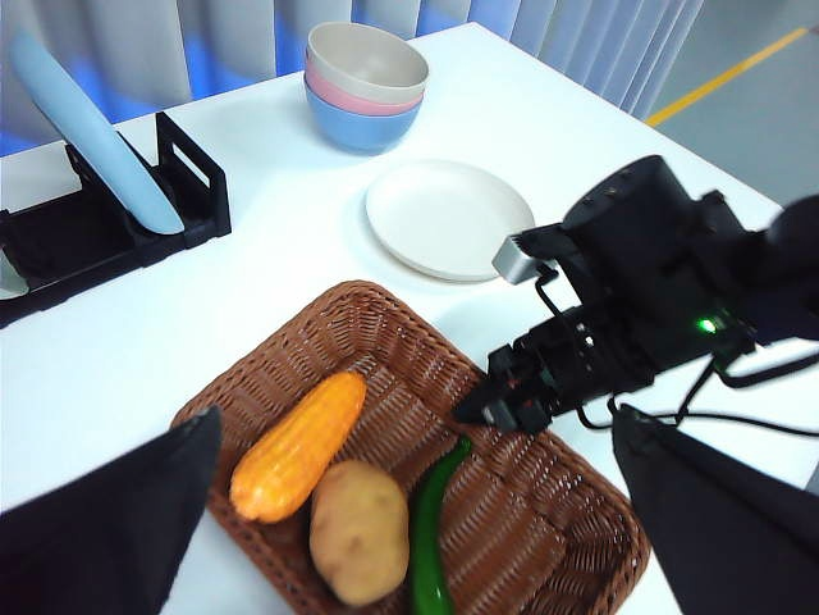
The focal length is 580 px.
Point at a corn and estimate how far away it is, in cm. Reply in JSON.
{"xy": [297, 442], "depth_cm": 41.0}
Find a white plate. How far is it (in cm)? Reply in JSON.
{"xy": [447, 219], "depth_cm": 69.0}
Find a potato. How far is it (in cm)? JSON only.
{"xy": [358, 532], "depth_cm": 37.3}
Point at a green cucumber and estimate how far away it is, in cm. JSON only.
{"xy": [429, 527], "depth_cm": 41.4}
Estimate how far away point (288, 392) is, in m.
0.475
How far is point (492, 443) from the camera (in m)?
0.458
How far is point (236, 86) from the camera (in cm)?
83.1
